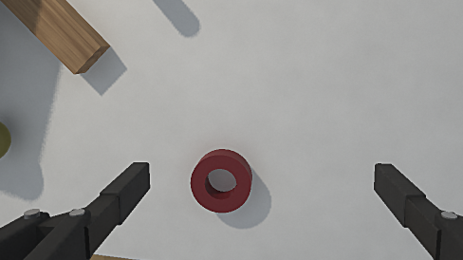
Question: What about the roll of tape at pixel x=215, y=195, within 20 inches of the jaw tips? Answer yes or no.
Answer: Yes.

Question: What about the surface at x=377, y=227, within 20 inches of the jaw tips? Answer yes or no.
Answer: Yes.

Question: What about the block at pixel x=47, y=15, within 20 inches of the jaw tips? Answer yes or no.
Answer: Yes.

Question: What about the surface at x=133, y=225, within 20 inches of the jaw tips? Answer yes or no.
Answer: Yes.

